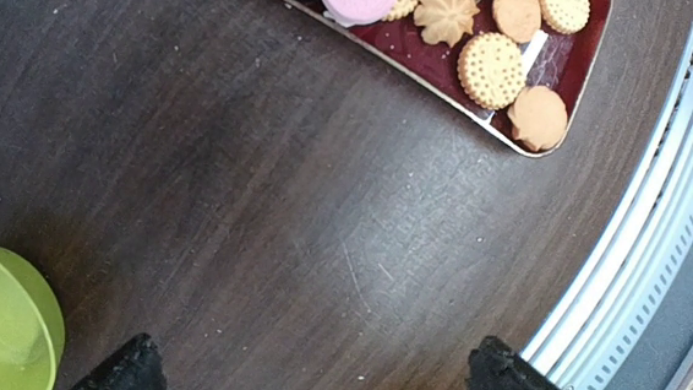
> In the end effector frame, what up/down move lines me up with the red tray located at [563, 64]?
1.5 inches up in the tool frame.
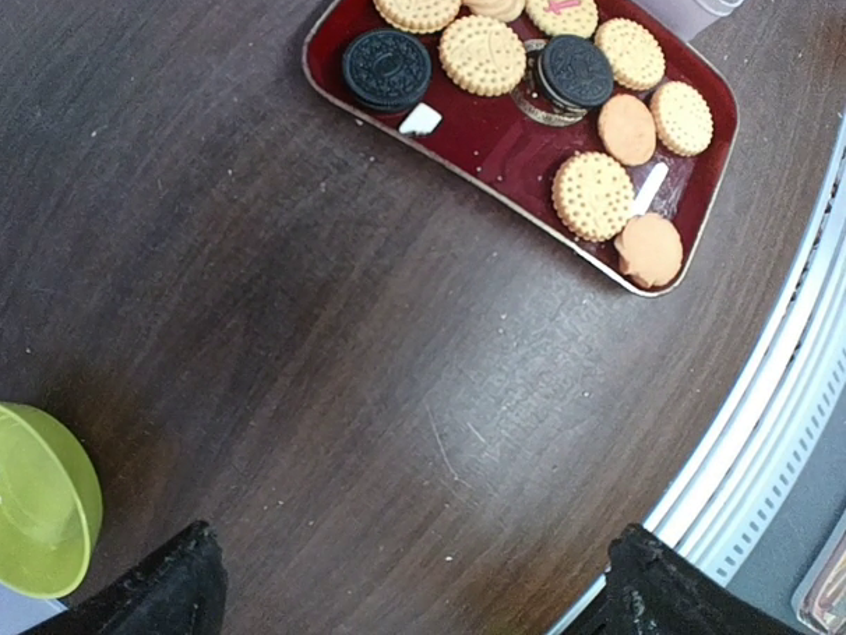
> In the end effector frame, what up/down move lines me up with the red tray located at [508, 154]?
2.6 inches up in the tool frame.
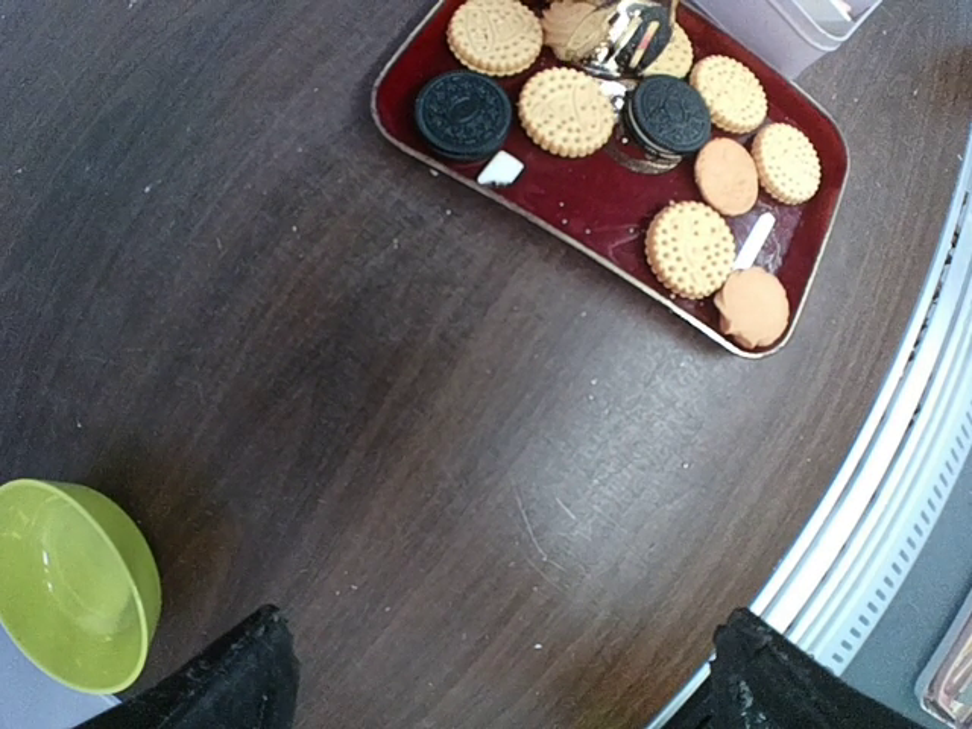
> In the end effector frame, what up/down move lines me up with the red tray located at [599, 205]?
2.6 inches up in the tool frame.
